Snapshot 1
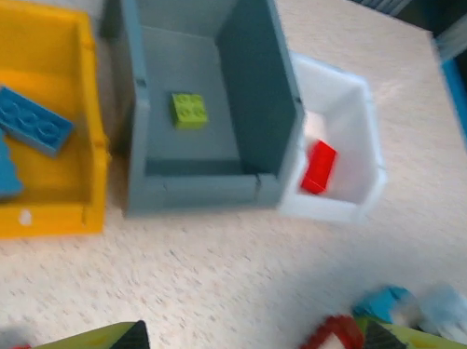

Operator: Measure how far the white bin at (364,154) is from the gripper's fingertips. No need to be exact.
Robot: 379mm in a straight line.
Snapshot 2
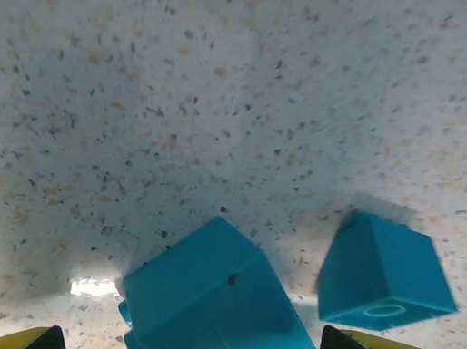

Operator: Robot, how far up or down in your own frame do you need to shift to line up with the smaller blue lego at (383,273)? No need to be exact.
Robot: 7mm up.
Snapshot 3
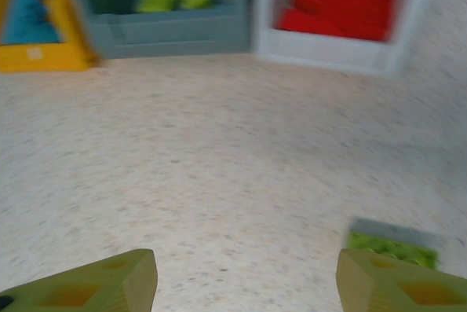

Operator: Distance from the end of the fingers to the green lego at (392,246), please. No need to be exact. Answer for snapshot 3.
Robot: 184mm from the fingertips.
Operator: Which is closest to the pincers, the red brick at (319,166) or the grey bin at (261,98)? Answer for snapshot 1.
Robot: It would be the grey bin.
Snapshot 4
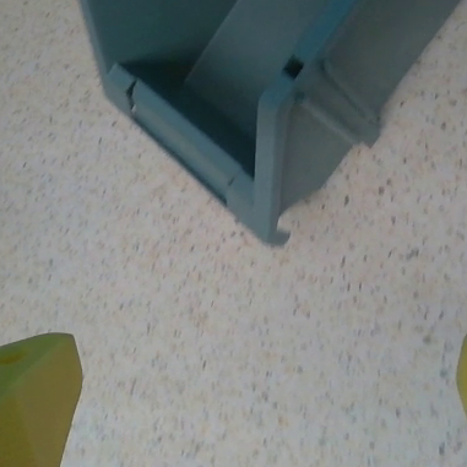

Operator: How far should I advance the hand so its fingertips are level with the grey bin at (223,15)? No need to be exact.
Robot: 270mm more.
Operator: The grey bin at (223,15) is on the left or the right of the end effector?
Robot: For the grey bin at (223,15), it's left.
